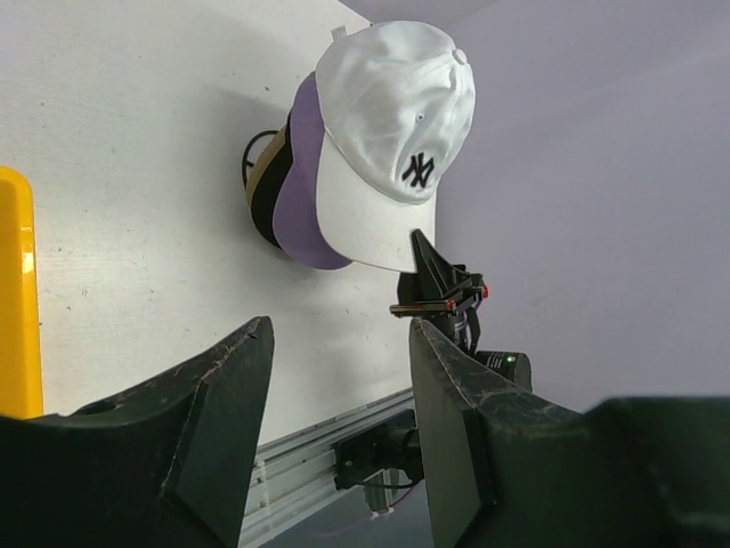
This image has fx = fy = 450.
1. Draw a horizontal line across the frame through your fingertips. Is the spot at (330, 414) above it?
No
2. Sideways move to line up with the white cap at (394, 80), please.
Right: 0.039 m
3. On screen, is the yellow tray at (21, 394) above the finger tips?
No
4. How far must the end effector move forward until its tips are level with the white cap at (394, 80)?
0.333 m
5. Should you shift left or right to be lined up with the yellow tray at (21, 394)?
Left
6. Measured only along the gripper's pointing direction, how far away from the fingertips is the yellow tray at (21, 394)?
0.061 m
